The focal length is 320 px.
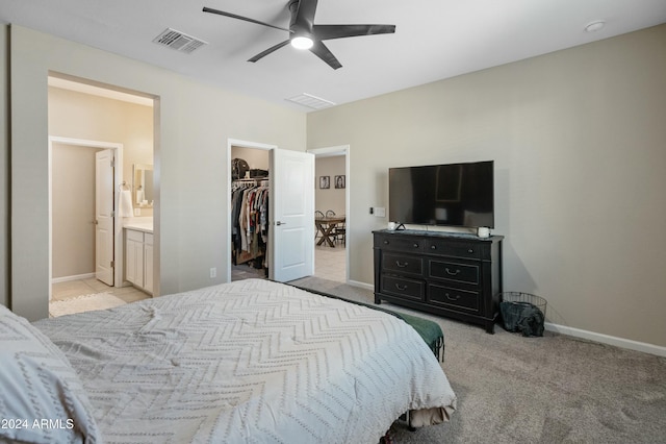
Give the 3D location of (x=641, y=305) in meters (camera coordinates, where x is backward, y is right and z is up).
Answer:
(-2.71, 2.59, -0.70)

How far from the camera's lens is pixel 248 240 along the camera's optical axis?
17.6 ft

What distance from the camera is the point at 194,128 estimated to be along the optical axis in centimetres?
386

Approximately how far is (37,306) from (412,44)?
4.06m

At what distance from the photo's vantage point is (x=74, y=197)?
4934 mm

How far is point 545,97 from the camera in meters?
3.11

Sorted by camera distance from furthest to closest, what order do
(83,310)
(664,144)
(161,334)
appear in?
(83,310) → (664,144) → (161,334)

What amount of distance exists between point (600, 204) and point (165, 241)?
4.31m

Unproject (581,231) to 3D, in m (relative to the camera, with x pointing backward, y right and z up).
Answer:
(-2.95, 2.27, -0.09)

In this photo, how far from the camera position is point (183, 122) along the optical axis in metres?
3.76

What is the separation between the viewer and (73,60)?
2.96m

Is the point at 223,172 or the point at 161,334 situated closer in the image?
the point at 161,334

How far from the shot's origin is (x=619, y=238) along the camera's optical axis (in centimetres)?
278

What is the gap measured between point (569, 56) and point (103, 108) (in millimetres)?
5660

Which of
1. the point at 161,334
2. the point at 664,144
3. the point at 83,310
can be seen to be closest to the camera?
the point at 161,334

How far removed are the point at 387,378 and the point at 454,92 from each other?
3.38m

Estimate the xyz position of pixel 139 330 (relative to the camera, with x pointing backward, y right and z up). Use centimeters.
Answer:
(-148, -88, -50)

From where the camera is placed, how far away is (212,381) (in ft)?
3.51

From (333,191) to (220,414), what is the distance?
28.9ft

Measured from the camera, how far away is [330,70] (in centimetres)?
353

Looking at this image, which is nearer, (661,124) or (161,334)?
(161,334)

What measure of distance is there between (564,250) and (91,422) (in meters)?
3.58
